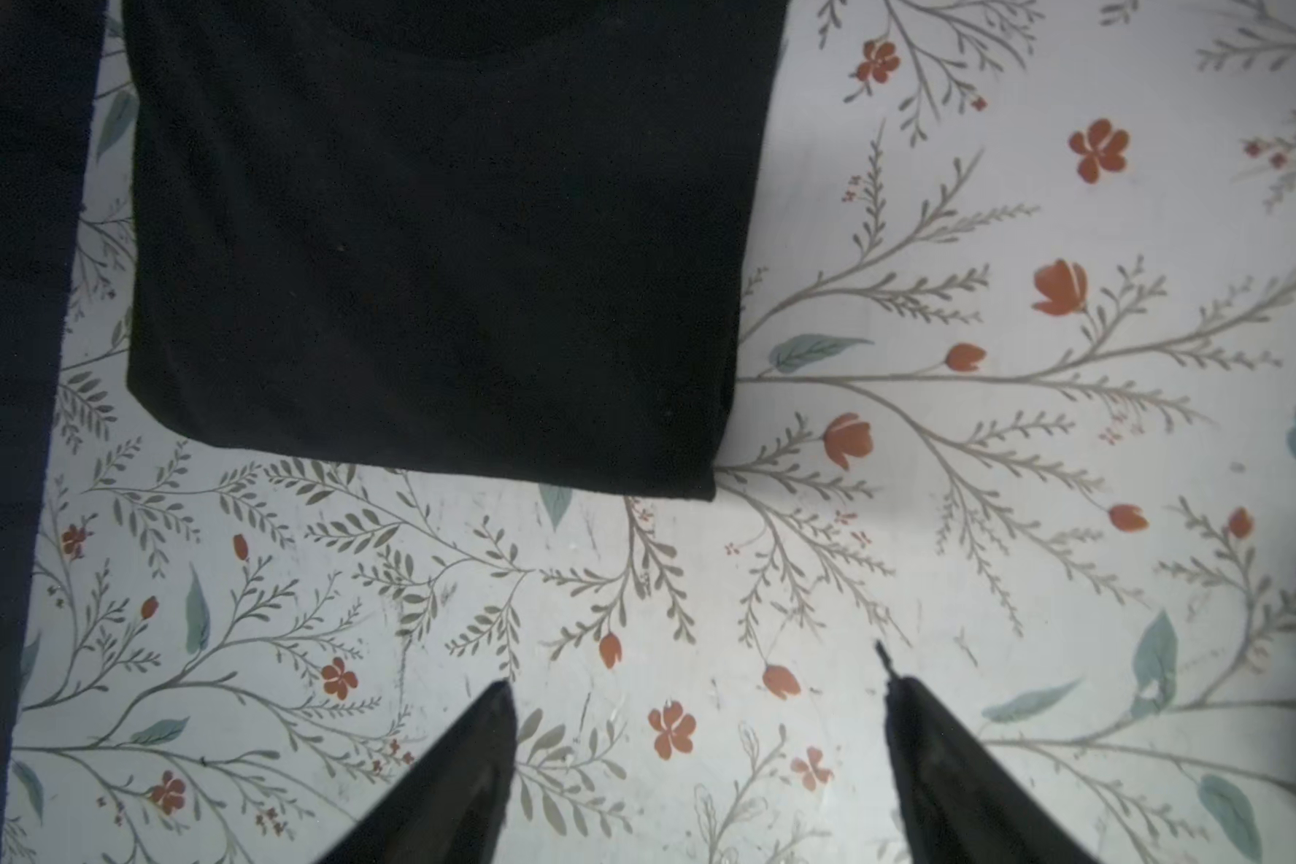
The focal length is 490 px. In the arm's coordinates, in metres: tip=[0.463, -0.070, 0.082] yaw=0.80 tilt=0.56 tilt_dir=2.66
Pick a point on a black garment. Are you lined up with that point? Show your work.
Black garment: at (445, 184)
Spot straight below the gripper: (731, 610)
Offset right in the image ≈ -0.091 m
Offset up in the image ≈ 0.129 m
Image right, in the arm's axes = (cos(yaw), sin(yaw)) = (cos(0.80), sin(0.80)) = (0.697, 0.717)
Image up, in the arm's axes = (-sin(yaw), cos(yaw)) = (-0.717, 0.697)
Move = offset right · image right + offset up · image up = -0.091 · (0.697, 0.717) + 0.129 · (-0.717, 0.697) = (-0.156, 0.025) m
New position = tip + move = (0.463, -0.070) + (-0.156, 0.025) = (0.307, -0.045) m
Length of the move = √((-0.156)² + 0.025²) = 0.158 m
Lined up (within 0.02 m)? 0.158 ≥ 0.02, so no
